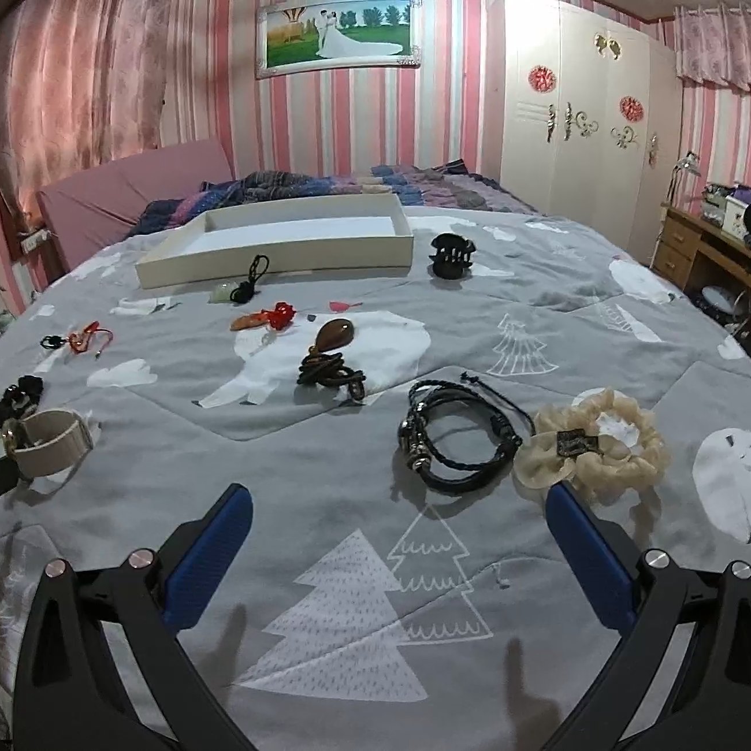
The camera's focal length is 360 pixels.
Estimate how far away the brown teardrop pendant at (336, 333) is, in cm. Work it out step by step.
True span ≈ 2.9 cm
Opposite edges: (315, 340), (354, 328)
Span in the image = √((354 − 315)² + (340 − 328)²) = 41 px
Depth = focal length × true span / span in the image = 360 × 2.9 / 41 = 25.5 cm
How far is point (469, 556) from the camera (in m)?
0.136
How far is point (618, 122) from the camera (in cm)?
172.0
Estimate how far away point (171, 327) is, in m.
0.271
